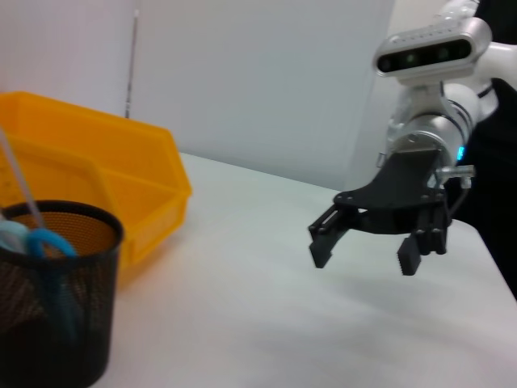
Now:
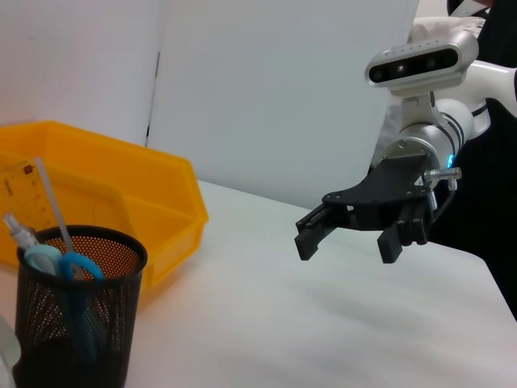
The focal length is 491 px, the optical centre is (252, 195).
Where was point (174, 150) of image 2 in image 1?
[155, 123]
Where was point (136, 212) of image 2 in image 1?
[116, 186]
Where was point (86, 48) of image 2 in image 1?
[55, 14]
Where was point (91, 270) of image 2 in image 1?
[63, 247]
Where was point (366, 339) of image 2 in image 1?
[356, 309]
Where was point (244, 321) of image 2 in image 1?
[231, 295]
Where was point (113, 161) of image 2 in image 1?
[89, 133]
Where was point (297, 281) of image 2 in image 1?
[285, 253]
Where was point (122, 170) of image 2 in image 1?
[99, 143]
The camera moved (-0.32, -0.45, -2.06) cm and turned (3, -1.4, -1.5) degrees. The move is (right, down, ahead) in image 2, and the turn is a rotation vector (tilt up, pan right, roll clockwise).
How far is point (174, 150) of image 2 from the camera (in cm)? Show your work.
Same point in image 1: (155, 123)
Lens distortion: small
Without the rotation = (155, 123) rotated by (-3, 1.4, 1.5) degrees = (170, 147)
Parallax in x = 170 − 174 = -4 px, too small to triangulate
Estimated depth ≈ 90.7 cm
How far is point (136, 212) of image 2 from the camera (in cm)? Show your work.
Same point in image 1: (116, 186)
Lens distortion: small
Without the rotation = (116, 186) rotated by (-3, 1.4, 1.5) degrees = (129, 208)
Parallax in x = 129 − 136 = -7 px, too small to triangulate
Estimated depth ≈ 56.9 cm
